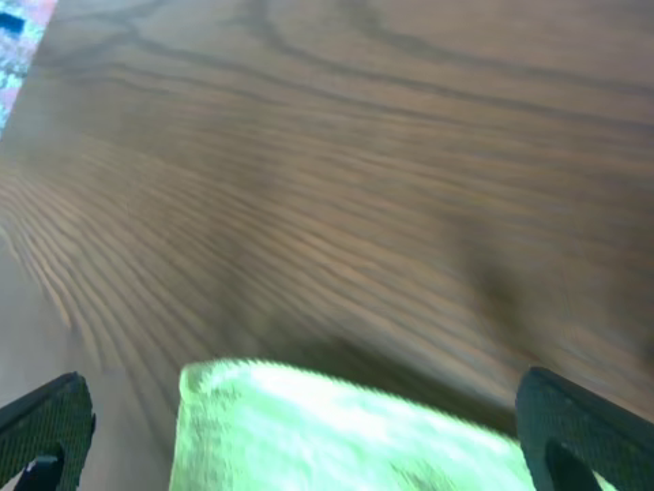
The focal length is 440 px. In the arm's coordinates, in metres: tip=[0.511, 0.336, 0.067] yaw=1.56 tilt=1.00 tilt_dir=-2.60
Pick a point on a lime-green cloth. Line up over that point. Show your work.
Lime-green cloth: pixel (286, 428)
Where the gripper would land: (421, 409)
Offset right in the picture ≈ -0.053 m
Offset up in the picture ≈ -0.007 m
Picture right, in the arm's axes = (cos(yaw), sin(yaw)) = (cos(1.56), sin(1.56)) = (0.011, 1.000)
Picture up, in the arm's axes = (-sin(yaw), cos(yaw)) = (-1.000, 0.011)
Move = offset right × picture right + offset up × picture up = -0.053 × (0.011, 1.000) + (-0.007) × (-1.000, 0.011) = (0.006, -0.053) m
Target = tip + move = (0.511, 0.336) + (0.006, -0.053) = (0.517, 0.283) m
Distance to move = √(0.006² + (-0.053)²) = 0.053 m
Lined up before moving (within 0.02 m)? 0.053 ≥ 0.02, so no
